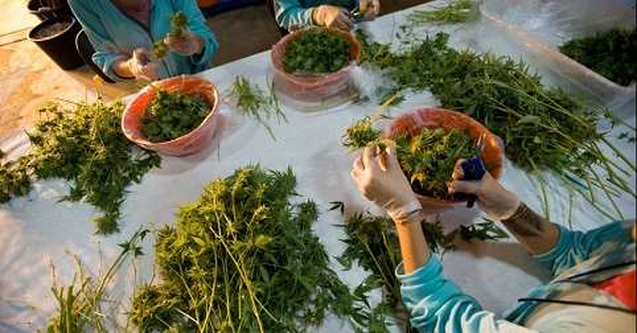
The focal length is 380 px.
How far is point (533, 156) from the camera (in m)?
0.96
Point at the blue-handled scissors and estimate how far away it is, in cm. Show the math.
Location: (475, 167)
Edges: (467, 206), (483, 132)
Size in pixels = sqrt((483 - 467)**2 + (206 - 132)**2) = 76 px
Physical size ~ 16.0 cm
Depth = focal length * physical size / size in pixels = 380 * 16.0 / 76 = 80.0 cm
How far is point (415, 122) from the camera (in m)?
0.96
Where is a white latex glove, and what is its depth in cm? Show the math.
Location: (385, 183)
Edges: (362, 153), (409, 212)
Size in pixels = sqrt((409 - 362)**2 + (212 - 153)**2) = 75 px
Physical size ~ 15.9 cm
Depth = focal length * physical size / size in pixels = 380 * 15.9 / 75 = 80.6 cm
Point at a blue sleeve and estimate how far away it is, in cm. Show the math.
Location: (583, 246)
Edges: (538, 262), (628, 225)
Size in pixels = sqrt((628 - 538)**2 + (262 - 225)**2) = 97 px
Physical size ~ 19.1 cm
Depth = focal length * physical size / size in pixels = 380 * 19.1 / 97 = 74.8 cm
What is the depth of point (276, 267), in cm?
79.6
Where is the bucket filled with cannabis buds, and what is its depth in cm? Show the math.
Location: (439, 151)
Edges: (383, 134), (501, 167)
Size in pixels = sqrt((501 - 383)**2 + (167 - 134)**2) = 123 px
Physical size ~ 28.0 cm
Depth = focal length * physical size / size in pixels = 380 * 28.0 / 123 = 86.5 cm
